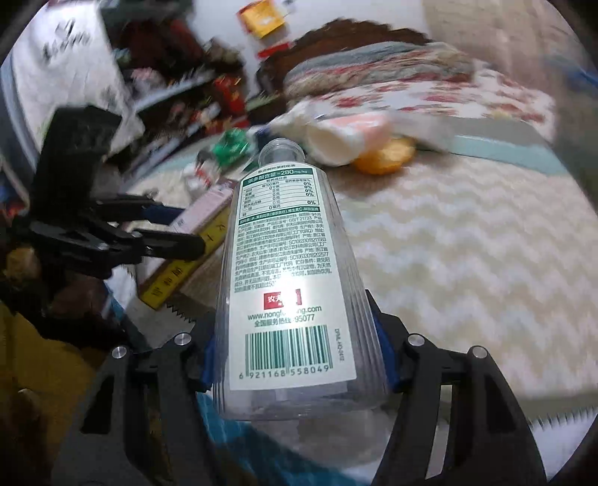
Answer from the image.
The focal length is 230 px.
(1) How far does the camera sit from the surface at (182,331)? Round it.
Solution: 17 centimetres
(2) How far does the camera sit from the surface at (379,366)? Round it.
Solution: 7 centimetres
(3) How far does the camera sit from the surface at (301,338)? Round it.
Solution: 7 centimetres
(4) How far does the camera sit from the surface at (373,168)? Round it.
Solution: 23 centimetres
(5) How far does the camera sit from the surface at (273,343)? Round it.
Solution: 7 centimetres
